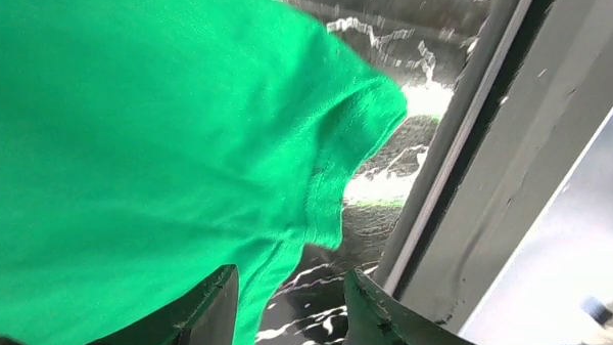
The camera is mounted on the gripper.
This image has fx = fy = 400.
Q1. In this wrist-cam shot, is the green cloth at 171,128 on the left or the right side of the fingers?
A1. The answer is left.

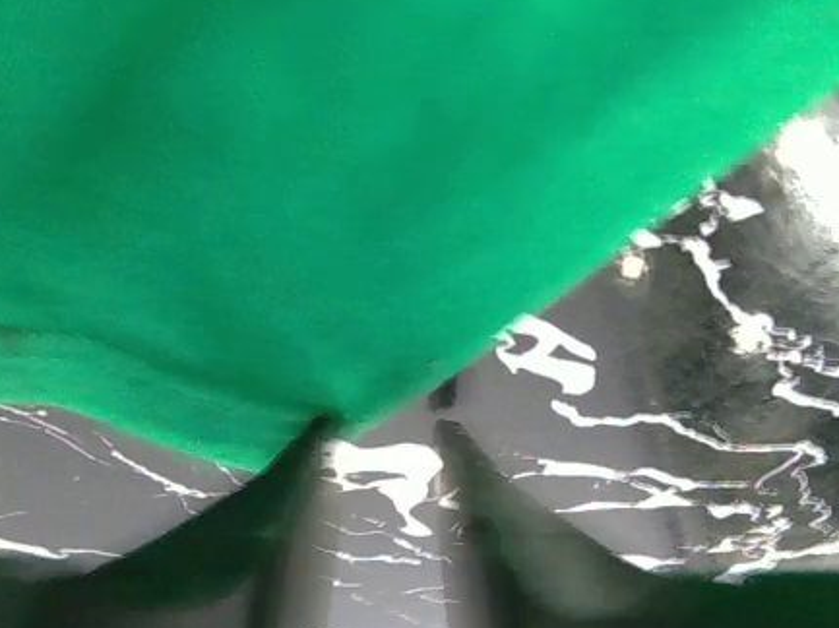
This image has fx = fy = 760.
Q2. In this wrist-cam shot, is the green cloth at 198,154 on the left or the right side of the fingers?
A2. The answer is left.

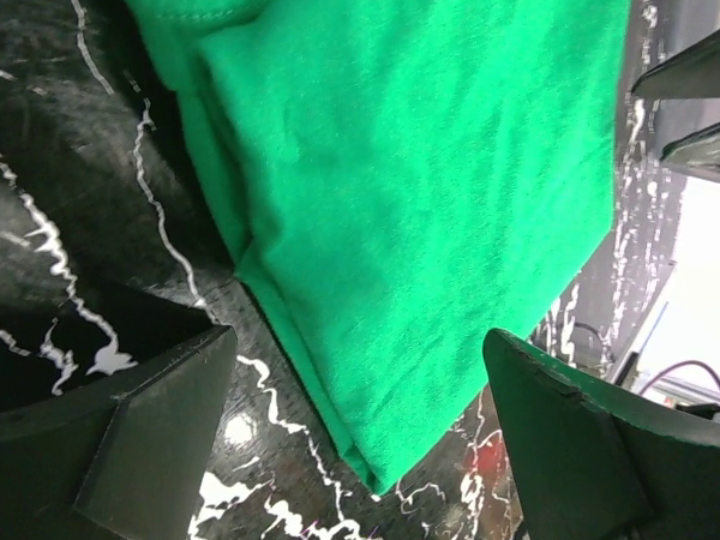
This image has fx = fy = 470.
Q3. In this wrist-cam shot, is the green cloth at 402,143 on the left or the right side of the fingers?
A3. The answer is right.

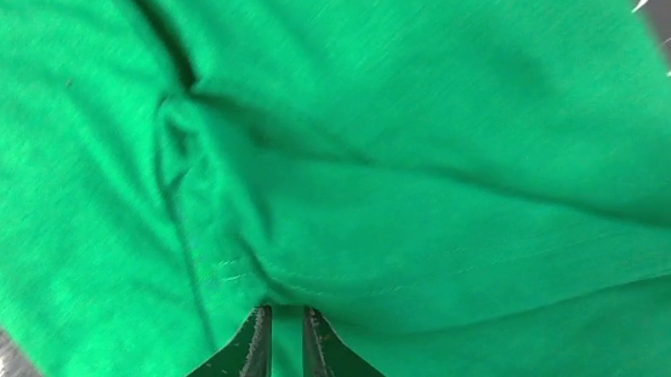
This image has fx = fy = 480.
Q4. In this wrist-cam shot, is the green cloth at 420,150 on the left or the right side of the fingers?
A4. The answer is right.

